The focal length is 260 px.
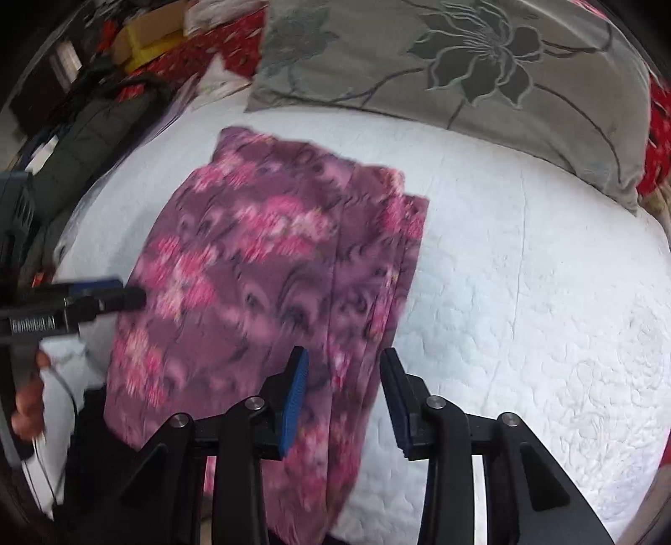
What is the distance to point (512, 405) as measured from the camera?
0.123 meters

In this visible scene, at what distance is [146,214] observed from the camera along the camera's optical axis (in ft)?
0.776

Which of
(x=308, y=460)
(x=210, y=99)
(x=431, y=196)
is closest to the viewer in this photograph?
(x=308, y=460)

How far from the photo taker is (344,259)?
0.141 m

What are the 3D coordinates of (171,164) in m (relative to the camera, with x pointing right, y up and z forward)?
(-0.240, 0.172, 0.277)

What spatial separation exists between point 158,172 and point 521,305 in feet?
1.460

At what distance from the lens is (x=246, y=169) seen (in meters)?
0.166

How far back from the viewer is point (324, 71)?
0.792ft

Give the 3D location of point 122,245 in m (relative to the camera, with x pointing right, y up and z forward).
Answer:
(-0.263, 0.048, 0.224)

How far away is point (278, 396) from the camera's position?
0.265 ft

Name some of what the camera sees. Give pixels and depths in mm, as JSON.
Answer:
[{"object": "garment", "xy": [260, 273], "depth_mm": 132}]

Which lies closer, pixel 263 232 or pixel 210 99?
pixel 263 232

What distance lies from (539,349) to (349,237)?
5.92 inches

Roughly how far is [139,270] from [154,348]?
0.058m

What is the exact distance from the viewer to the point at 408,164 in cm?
21.2

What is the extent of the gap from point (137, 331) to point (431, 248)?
8.24 inches

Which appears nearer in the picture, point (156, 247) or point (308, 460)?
point (308, 460)

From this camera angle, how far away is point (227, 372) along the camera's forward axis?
4.60 inches
